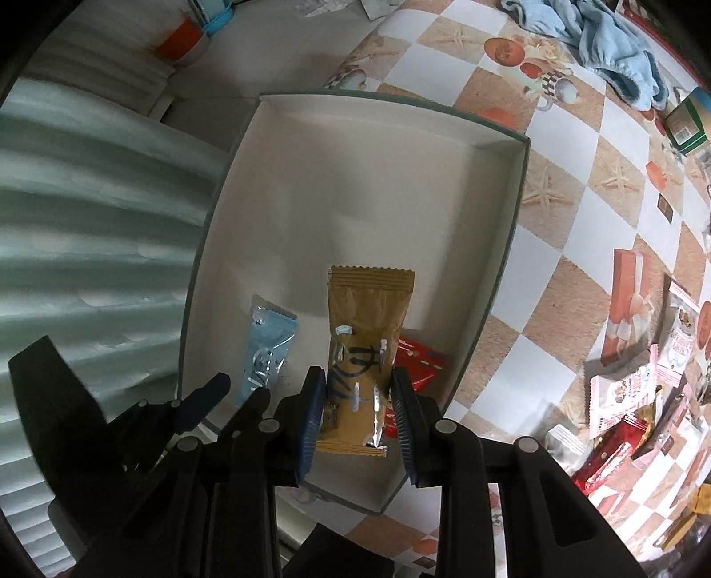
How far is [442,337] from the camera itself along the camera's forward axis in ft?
0.585

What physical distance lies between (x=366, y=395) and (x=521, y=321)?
128 millimetres

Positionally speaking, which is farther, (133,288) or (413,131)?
(133,288)

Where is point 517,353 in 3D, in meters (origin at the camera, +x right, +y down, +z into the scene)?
(0.113, 0.038, 0.164)

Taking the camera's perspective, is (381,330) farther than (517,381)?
No

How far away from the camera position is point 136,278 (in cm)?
60.2

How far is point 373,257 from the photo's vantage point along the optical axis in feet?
0.610

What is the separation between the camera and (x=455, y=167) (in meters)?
0.165

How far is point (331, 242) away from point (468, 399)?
0.150 metres

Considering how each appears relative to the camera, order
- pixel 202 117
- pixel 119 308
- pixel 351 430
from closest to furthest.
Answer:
pixel 351 430 → pixel 119 308 → pixel 202 117

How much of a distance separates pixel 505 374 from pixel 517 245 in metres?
0.090

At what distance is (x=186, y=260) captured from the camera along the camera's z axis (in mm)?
746

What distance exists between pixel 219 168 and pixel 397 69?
0.701 meters

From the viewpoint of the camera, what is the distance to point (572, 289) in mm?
149

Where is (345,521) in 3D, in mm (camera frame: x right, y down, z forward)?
(-10, 231, 215)

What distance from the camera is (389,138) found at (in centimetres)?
17.5

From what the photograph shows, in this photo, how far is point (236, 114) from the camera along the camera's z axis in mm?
1010
